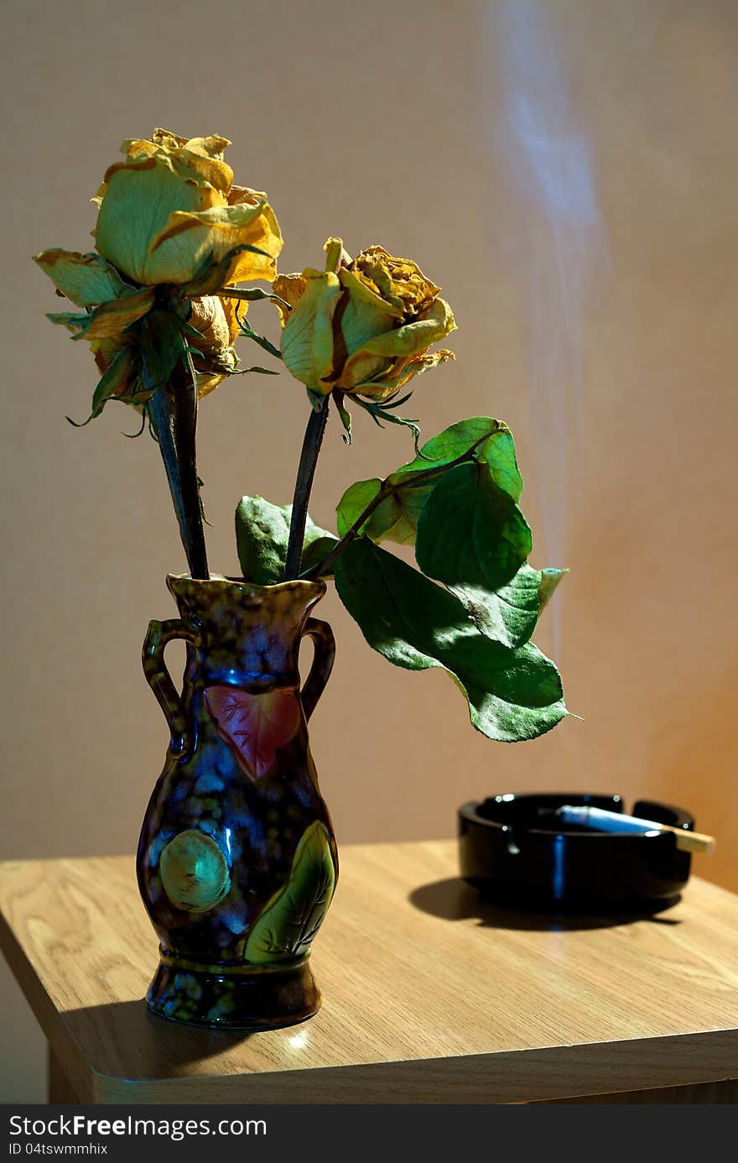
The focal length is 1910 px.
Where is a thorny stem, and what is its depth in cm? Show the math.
Position in the image: (181, 457)
Opposite edges: (177, 364), (195, 576)
Apparent size = √((195 − 177)² + (576 − 364)²) = 213 px
Actual size ≈ 8.0 cm
Distance from the camera = focal length × actual size / apparent size = 1910 × 8.0 / 213 = 71.7 cm
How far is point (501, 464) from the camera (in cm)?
73.8
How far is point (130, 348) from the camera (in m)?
0.693
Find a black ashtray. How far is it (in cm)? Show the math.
Position in the image: (569, 855)
Opposite edges: (459, 843), (689, 864)
Apparent size = √((689 − 459)² + (864 − 843)²) = 231 px
Actual size ≈ 10.8 cm
Distance from the camera = focal length × actual size / apparent size = 1910 × 10.8 / 231 = 89.3 cm
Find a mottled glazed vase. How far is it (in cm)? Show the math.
Position in the image: (237, 808)
Opposite edges: (234, 1024), (241, 581)
Apparent size = √((241 − 234)² + (1024 − 581)²) = 443 px
Actual size ≈ 16.6 cm
Distance from the camera = focal length × actual size / apparent size = 1910 × 16.6 / 443 = 71.6 cm
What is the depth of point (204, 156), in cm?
67.8
